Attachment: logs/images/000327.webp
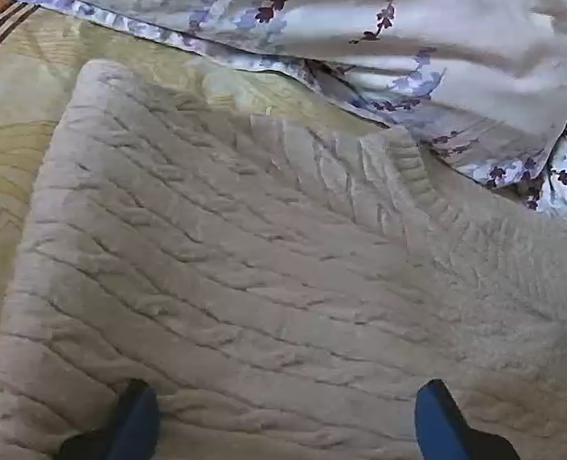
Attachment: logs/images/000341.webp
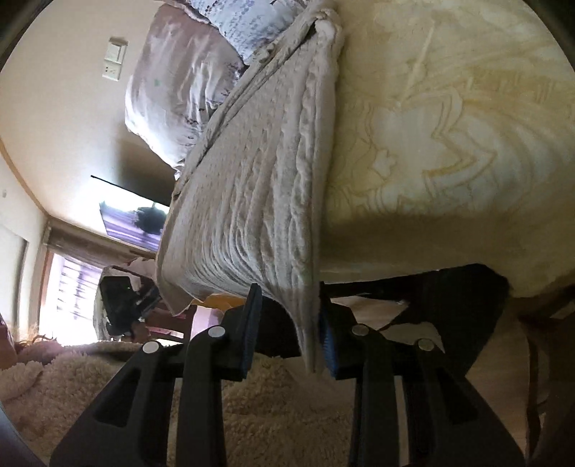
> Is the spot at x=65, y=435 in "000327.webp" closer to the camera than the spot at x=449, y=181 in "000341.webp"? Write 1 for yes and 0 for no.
0
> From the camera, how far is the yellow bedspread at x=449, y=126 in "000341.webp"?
1.7 inches
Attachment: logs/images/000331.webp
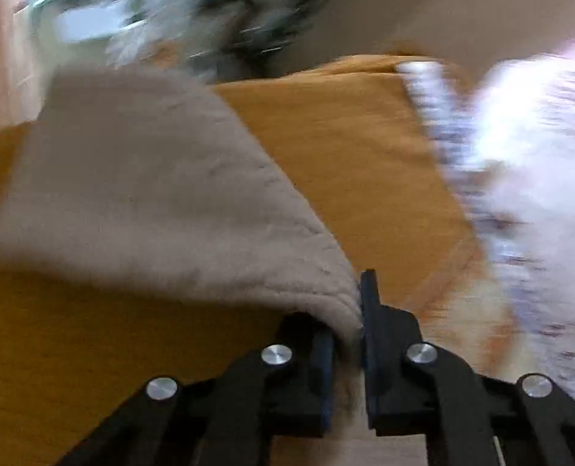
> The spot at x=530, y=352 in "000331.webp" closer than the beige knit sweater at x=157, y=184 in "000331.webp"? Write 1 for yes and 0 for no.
0
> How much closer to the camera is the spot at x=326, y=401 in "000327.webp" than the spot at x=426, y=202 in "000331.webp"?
5.5 inches
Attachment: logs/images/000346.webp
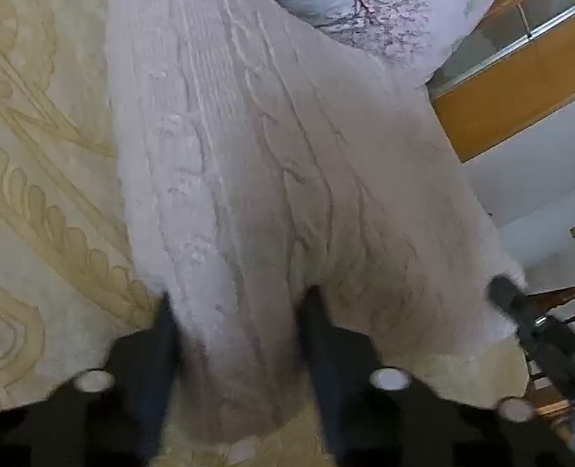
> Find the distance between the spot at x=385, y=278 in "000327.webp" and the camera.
7.6 inches
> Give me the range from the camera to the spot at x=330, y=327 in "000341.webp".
3.1 inches
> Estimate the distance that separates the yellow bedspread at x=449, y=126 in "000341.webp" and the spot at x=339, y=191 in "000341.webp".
1.7 inches
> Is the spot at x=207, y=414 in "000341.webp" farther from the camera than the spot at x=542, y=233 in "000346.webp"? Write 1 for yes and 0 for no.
0
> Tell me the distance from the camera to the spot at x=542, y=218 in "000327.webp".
12.2 inches
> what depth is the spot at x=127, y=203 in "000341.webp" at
43.3 inches
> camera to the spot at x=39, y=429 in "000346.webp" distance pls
2.4 inches
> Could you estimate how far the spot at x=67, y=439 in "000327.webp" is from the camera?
3.3 inches
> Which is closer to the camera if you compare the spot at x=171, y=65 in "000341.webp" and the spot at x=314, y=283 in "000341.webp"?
the spot at x=314, y=283 in "000341.webp"
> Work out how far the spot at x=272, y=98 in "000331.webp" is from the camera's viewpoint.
8.8 inches
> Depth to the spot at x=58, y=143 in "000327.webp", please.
5.6 inches
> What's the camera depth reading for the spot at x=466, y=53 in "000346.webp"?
57.9 inches
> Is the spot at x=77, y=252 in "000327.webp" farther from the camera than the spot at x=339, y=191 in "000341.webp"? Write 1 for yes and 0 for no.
1
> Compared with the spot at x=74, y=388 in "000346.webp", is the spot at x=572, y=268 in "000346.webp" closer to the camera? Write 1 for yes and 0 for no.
0
